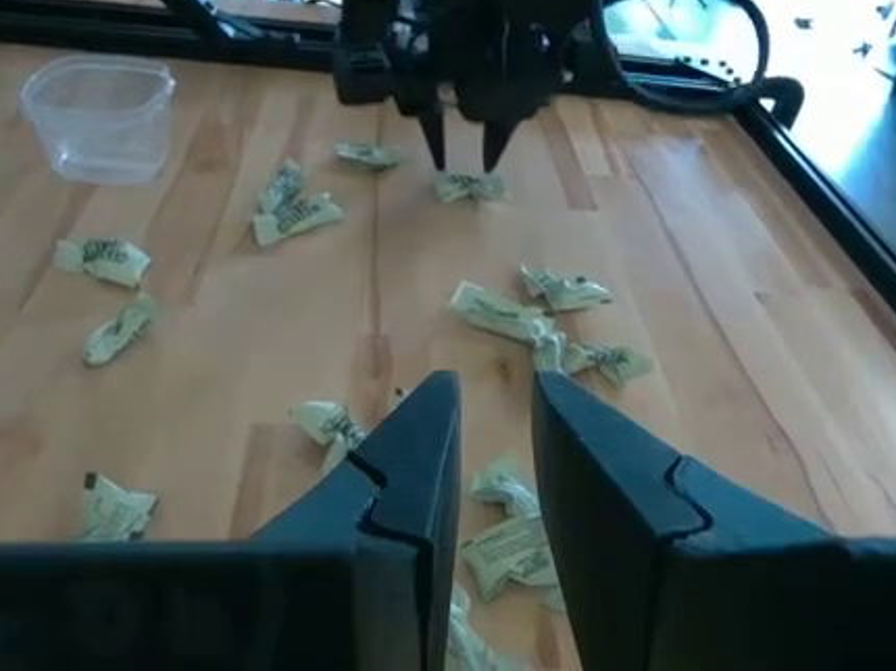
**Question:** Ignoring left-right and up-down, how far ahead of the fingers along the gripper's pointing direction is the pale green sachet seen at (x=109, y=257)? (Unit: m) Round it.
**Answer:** Close to 0.27 m.

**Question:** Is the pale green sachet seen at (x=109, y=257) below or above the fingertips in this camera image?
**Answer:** The pale green sachet seen at (x=109, y=257) appears above the fingertips in the camera image.

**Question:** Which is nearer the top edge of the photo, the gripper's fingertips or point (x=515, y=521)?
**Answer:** The gripper's fingertips are nearer the top of the photo than point (x=515, y=521).

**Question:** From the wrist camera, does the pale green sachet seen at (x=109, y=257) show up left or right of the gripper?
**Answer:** I'd say left.

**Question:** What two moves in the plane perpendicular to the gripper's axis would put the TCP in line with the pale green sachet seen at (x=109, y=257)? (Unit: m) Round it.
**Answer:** Go 0.20 m left and 0.06 m down.

